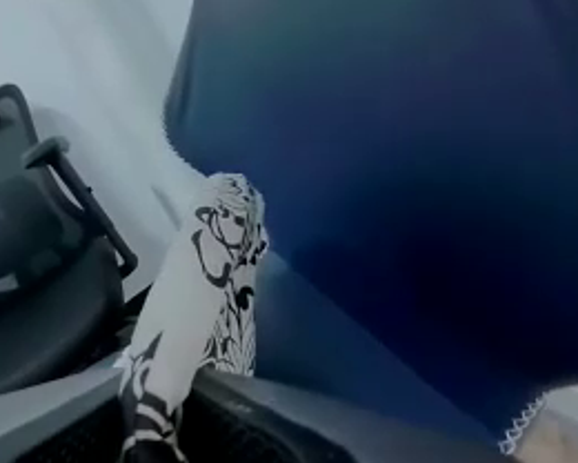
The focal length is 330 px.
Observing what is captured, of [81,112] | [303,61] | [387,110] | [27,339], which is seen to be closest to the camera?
[387,110]

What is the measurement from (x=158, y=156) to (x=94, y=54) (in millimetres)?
261

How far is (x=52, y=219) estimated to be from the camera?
778 millimetres

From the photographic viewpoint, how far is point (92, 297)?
52.7cm

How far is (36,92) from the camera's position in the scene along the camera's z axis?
80.2cm

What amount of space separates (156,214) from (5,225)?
54.3 cm

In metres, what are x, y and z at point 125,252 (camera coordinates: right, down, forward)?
(-0.386, 0.057, 0.743)

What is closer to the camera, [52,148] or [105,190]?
[52,148]

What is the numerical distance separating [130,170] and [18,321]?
2.113 feet

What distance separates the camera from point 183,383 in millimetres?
88

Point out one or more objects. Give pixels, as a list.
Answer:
- blue chair [459, 116]

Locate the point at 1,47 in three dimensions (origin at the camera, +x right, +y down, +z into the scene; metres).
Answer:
(-0.857, -0.587, 0.695)

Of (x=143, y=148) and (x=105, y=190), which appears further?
(x=105, y=190)

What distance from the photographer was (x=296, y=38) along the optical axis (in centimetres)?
19.7

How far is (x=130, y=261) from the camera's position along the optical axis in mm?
759

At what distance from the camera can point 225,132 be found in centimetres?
32.4

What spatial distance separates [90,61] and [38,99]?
47.1cm

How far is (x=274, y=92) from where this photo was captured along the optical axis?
0.784 feet
